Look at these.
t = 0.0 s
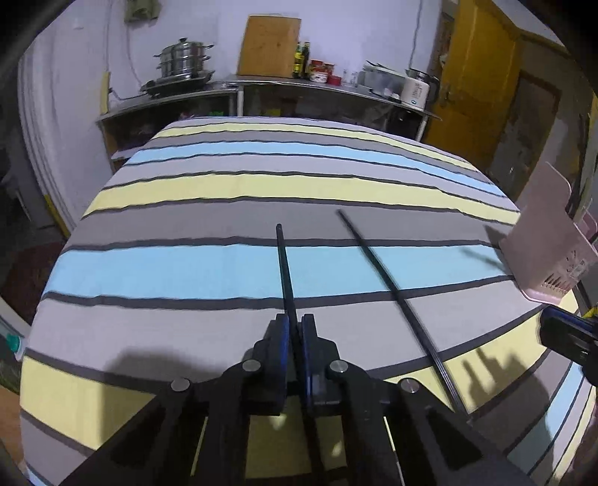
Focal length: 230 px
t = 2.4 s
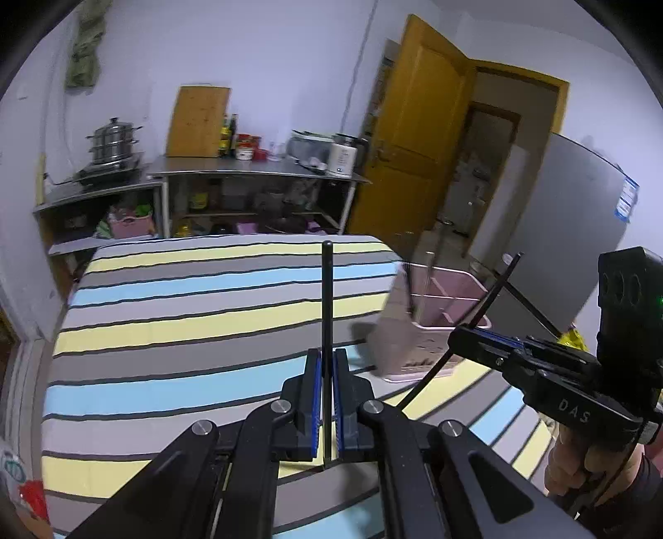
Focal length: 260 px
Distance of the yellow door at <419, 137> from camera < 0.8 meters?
no
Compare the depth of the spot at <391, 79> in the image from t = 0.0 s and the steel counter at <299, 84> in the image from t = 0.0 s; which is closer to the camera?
the steel counter at <299, 84> in the image from t = 0.0 s
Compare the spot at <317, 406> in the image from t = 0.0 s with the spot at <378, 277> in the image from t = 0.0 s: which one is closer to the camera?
the spot at <317, 406> in the image from t = 0.0 s
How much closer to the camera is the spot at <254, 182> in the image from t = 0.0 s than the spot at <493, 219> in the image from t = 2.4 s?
2.212 meters
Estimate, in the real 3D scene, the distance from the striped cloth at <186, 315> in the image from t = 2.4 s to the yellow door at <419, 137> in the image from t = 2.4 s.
1.743 meters
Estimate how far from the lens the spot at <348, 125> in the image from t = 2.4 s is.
1.529 meters
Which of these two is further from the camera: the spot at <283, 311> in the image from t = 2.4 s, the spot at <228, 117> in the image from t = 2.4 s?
the spot at <228, 117> in the image from t = 2.4 s
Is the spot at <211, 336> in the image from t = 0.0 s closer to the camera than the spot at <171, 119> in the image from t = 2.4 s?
yes
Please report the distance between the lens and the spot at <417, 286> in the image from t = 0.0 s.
0.157 meters
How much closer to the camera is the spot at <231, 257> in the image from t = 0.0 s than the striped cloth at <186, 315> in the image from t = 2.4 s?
0.192 meters
